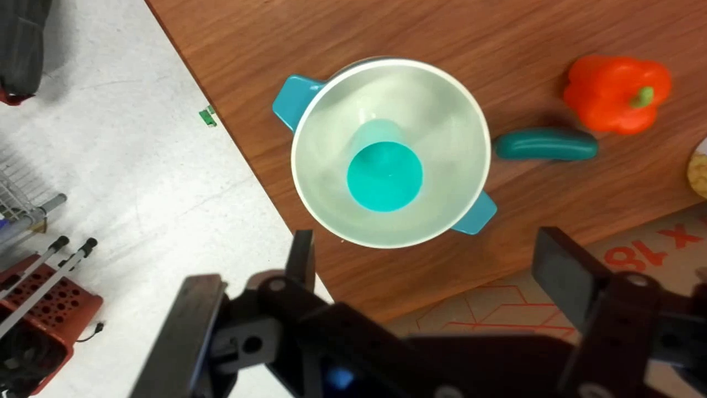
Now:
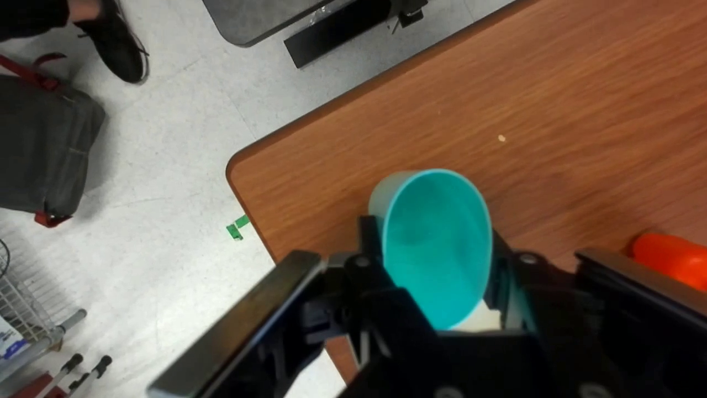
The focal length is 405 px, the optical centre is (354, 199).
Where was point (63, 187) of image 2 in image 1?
[18, 60]
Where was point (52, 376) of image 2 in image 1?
[40, 254]
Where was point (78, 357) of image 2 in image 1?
[64, 239]
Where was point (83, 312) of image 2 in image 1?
[62, 196]
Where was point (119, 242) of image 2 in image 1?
[90, 126]
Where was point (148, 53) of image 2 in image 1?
out of view
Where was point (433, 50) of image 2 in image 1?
out of view
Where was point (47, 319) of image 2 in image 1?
[27, 202]
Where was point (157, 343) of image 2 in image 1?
[139, 228]
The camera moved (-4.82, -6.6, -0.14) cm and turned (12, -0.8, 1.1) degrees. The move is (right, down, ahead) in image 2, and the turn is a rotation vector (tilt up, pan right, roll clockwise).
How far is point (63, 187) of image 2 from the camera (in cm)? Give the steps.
Same point in image 1: (18, 60)
Lens distortion: small
Corrected for the turn = (18, 60) rotated by (-12, 0.8, -1.1) degrees = (41, 157)
Shift in y = 157 - 187 = -30 px
Pixels from centre = 157 - 199 = -42 px
Depth = (focal length * move down - pixels from centre * move ahead) / shift = (405 * (-6.6) - (-42) * (-0.14)) / (-30) = (-2673 - 5.88) / (-30) = -2678.88 / (-30) = 89.3 cm
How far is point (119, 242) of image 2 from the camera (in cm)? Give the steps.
Same point in image 1: (90, 126)
Lens distortion: small
Corrected for the turn = (90, 126) rotated by (-12, 0.8, -1.1) degrees = (101, 217)
Shift in y = 217 - 242 = -25 px
Pixels from centre = 217 - 199 = 18 px
Depth = (focal length * move down - pixels from centre * move ahead) / shift = (405 * (-6.6) - 18 * (-0.14)) / (-25) = (-2673 - (-2.52)) / (-25) = -2670.48 / (-25) = 106.8 cm
